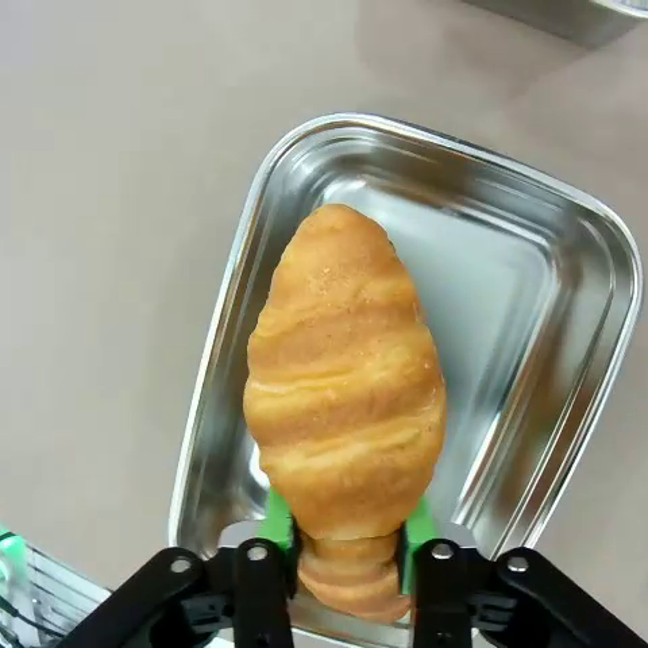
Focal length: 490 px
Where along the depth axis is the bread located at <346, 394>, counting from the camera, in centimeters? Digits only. 10.9
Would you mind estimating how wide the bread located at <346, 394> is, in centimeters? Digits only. 4.9
